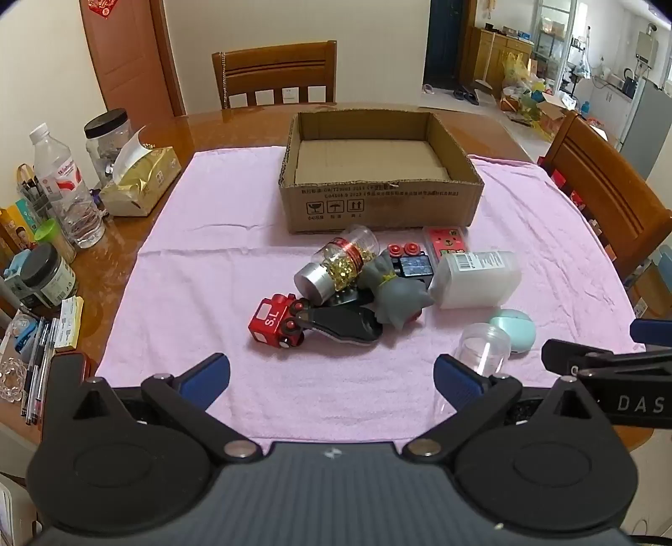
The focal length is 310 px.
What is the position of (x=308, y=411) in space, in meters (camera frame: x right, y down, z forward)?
(-0.022, 0.116, 0.265)

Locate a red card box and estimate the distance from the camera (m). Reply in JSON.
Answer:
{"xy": [445, 243], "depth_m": 0.376}

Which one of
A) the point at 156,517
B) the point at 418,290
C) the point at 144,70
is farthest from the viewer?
the point at 144,70

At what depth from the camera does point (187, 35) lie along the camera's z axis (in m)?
1.465

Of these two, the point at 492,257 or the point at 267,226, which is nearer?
the point at 492,257

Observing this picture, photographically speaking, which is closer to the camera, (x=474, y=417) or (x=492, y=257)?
(x=474, y=417)

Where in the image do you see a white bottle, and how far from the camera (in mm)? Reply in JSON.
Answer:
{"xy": [475, 281], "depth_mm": 288}

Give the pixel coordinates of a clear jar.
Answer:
(483, 348)

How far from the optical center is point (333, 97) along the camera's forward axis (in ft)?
2.867

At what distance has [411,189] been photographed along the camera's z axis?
1.136ft

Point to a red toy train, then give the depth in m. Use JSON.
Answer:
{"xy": [273, 321], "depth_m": 0.290}

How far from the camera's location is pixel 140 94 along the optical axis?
143.4 cm

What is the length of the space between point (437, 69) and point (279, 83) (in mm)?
3483

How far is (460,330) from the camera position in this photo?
1.025ft

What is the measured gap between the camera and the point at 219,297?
340mm

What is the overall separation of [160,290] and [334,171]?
0.306 metres

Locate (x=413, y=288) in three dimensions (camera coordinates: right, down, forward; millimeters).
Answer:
(79, 6, 299)

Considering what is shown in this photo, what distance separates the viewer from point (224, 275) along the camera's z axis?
1.178ft

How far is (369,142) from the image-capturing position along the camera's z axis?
1.730ft

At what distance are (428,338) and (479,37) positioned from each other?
3.897m

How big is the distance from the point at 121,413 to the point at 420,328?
11.52 inches

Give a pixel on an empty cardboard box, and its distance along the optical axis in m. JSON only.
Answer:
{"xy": [378, 201], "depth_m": 0.362}

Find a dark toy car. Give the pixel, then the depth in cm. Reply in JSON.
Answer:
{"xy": [411, 262], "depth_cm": 33.5}
